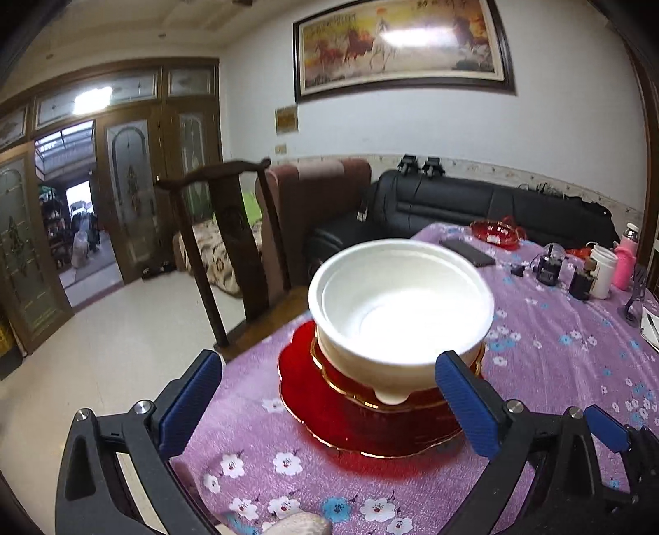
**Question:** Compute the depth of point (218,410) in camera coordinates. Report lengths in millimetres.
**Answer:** 210 mm

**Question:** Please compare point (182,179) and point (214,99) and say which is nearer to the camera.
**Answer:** point (182,179)

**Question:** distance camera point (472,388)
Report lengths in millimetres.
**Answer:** 73 mm

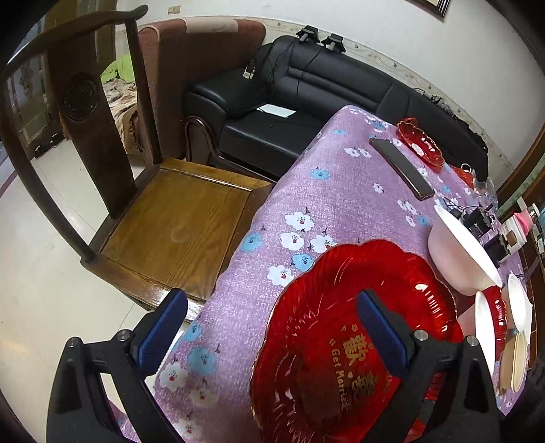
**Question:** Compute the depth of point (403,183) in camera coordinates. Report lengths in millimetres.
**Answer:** 306 mm

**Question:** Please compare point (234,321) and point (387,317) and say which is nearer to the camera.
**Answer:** point (387,317)

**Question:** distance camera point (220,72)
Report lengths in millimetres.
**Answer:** 959 mm

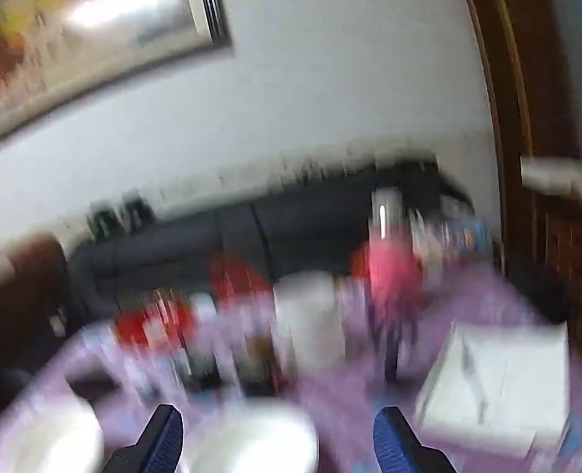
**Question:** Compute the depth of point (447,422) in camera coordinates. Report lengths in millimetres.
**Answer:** 343 mm

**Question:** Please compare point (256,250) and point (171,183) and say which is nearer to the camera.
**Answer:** point (256,250)

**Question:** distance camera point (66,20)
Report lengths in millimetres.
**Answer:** 1504 mm

